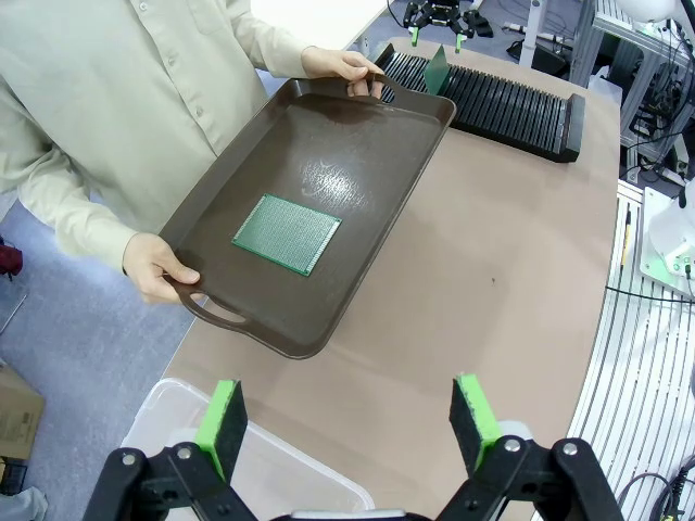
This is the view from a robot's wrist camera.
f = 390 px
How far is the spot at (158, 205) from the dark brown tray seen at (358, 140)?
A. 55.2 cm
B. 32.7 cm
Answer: B. 32.7 cm
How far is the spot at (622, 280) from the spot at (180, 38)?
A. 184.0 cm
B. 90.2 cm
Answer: B. 90.2 cm
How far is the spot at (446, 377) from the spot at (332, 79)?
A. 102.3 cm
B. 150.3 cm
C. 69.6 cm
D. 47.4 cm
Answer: D. 47.4 cm
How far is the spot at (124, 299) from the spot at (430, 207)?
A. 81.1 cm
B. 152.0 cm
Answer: B. 152.0 cm
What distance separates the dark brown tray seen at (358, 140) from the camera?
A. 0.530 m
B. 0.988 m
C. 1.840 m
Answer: A. 0.530 m
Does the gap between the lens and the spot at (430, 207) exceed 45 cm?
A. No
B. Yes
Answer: B. Yes
